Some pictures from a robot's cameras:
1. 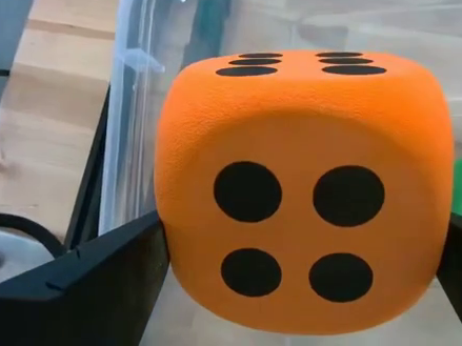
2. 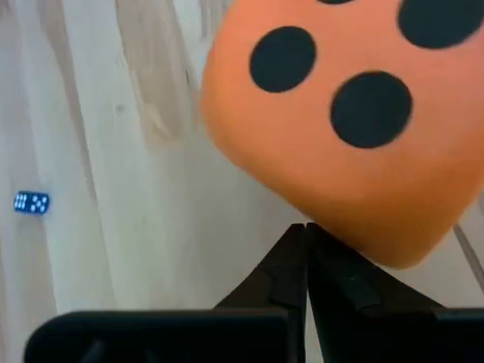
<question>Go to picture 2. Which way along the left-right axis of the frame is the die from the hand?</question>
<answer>left</answer>
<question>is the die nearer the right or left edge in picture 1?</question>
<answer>right</answer>
